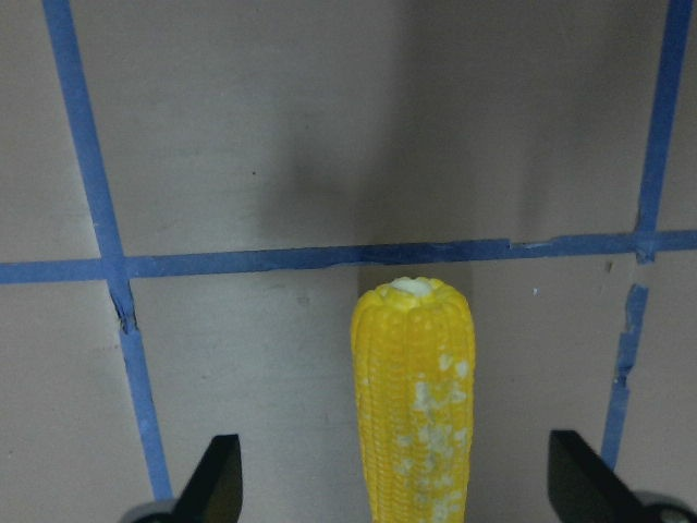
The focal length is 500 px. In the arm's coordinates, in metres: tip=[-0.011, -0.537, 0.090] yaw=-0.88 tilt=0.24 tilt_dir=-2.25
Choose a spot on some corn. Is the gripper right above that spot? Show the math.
Corn: pixel (412, 329)
Where the gripper would land: (379, 379)
Offset right in the image: about 0.013 m
Offset up in the image: about 0.020 m
Image right, in the arm's axes = (cos(yaw), sin(yaw)) = (cos(-0.88), sin(-0.88)) = (0.637, -0.771)
Image up, in the arm's axes = (-sin(yaw), cos(yaw)) = (0.771, 0.637)
Move = offset right * image right + offset up * image up = 0.013 * (0.637, -0.771) + 0.020 * (0.771, 0.637) = (0.024, 0.003) m
New position = tip + move = (-0.011, -0.537) + (0.024, 0.003) = (0.013, -0.534) m
Length of the move = sqrt(0.024^2 + 0.003^2) = 0.024 m
Lined up (within 0.02 m)? 0.024 >= 0.02, so no
